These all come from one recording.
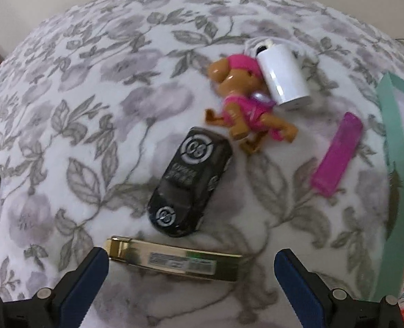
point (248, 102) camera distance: 14.0 cm.
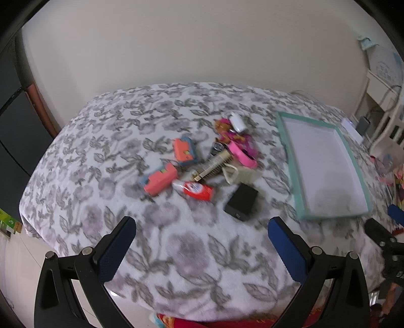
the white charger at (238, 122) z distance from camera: 32.8 cm.
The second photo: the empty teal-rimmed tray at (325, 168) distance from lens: 28.9 cm.
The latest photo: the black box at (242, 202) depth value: 23.3 cm.
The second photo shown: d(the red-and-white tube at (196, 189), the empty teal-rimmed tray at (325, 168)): 31.5 cm.
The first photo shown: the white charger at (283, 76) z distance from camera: 12.8 cm.
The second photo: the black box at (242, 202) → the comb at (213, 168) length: 7.8 cm.
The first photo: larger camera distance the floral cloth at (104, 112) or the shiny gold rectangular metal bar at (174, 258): The floral cloth.
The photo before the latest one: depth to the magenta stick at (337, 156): 13.3 cm.
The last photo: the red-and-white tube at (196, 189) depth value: 26.2 cm.
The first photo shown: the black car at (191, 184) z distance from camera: 11.7 cm.
